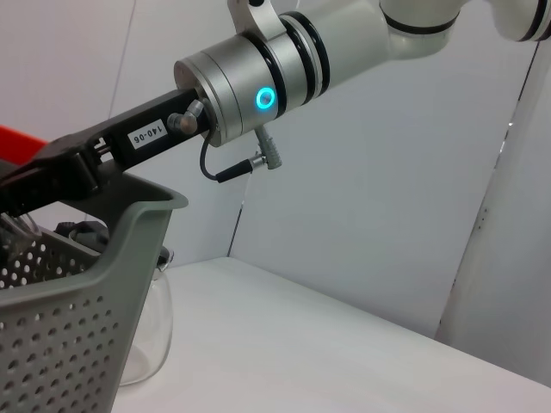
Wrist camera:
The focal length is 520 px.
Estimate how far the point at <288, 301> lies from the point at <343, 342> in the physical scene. My estimate is 13.7cm.
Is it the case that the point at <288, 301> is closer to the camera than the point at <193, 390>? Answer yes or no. no
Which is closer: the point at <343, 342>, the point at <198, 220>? Looks like the point at <343, 342>.
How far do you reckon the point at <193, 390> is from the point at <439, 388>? Estimated: 33.8cm.
